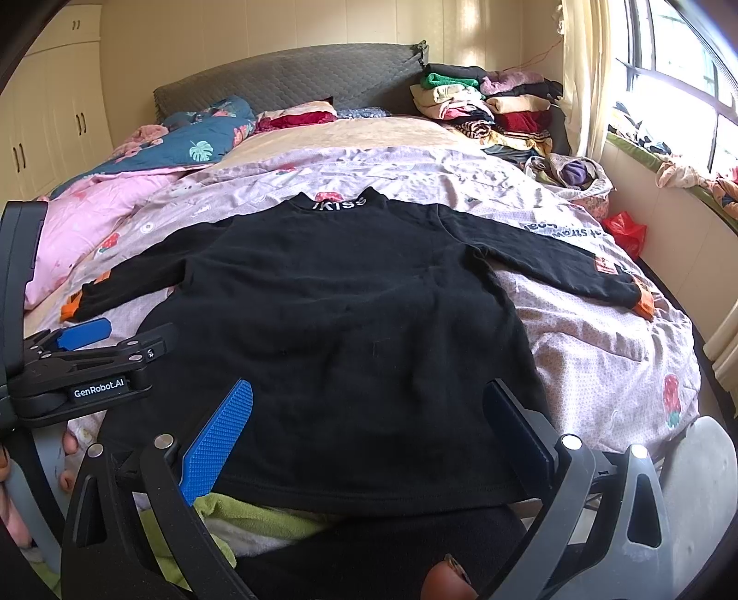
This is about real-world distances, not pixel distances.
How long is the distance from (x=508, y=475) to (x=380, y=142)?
1089mm

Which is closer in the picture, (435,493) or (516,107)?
(435,493)

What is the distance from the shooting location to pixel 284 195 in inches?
20.90

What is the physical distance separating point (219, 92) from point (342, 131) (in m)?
1.259

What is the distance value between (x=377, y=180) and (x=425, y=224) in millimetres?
230

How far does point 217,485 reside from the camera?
0.164 m

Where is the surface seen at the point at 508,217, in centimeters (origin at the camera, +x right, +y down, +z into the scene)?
(25.4, -15.2, 44.3)

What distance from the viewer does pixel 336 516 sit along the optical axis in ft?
0.543

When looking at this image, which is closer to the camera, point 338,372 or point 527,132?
point 338,372

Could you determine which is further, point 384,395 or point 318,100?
point 318,100

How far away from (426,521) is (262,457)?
0.130m

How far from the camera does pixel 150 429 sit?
185 mm

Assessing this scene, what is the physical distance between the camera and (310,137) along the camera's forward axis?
1140mm

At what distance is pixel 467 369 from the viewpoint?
0.228 metres

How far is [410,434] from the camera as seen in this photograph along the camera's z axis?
7.67 inches

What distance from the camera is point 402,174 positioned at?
2.021 feet

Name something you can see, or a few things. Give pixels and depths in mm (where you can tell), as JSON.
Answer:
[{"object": "window", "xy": [682, 69]}, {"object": "green cloth", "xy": [249, 516], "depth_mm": 155}]

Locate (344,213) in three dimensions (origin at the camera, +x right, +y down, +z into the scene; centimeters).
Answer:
(-3.5, -14.3, 44.2)
